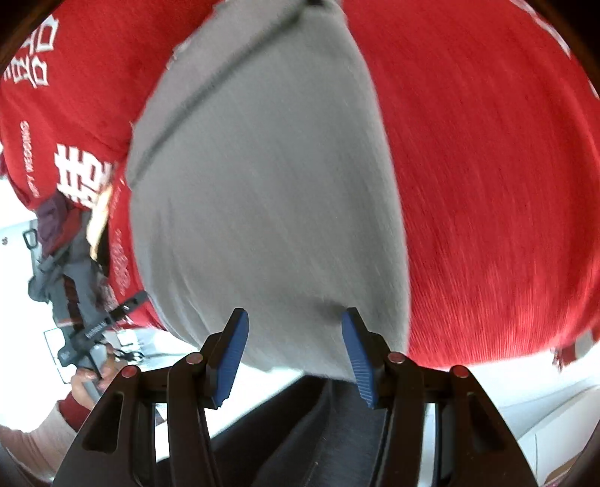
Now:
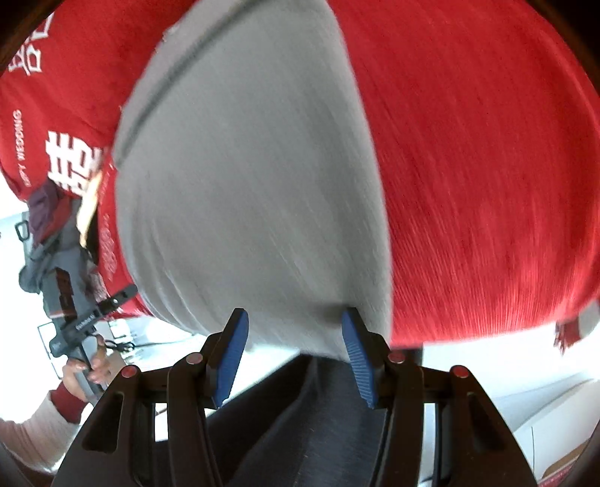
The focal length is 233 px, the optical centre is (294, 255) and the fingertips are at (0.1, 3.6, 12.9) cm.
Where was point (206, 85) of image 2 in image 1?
[225, 116]
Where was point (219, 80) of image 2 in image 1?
[239, 112]
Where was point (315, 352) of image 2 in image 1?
[327, 372]
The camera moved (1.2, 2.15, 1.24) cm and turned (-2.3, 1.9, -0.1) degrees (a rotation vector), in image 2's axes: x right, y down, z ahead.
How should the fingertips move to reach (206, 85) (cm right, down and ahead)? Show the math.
In image 1: (225, 116)
Lens distortion: too large to triangulate
Estimated depth ≈ 14.6 cm
Right of the camera ≈ -7.5 cm
Down from the camera ≈ -14.3 cm
From the fingertips = (right, down, depth) − fingertips = (-7.5, -14.3, 14.6) − (0.1, 3.6, 12.9) = (-7.6, -17.9, 1.7) cm
Would the fingertips close on that exact spot? no
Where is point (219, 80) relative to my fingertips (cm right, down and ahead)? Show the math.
In image 1: (239, 112)
Lens distortion: too large to triangulate
Estimated depth ≈ 13.6 cm
Right of the camera ≈ -5.9 cm
Down from the camera ≈ -13.7 cm
From the fingertips = (right, down, depth) − fingertips = (-5.9, -13.7, 13.6) − (0.1, 3.6, 12.9) = (-6.0, -17.3, 0.7) cm
Would the fingertips close on that exact spot? no
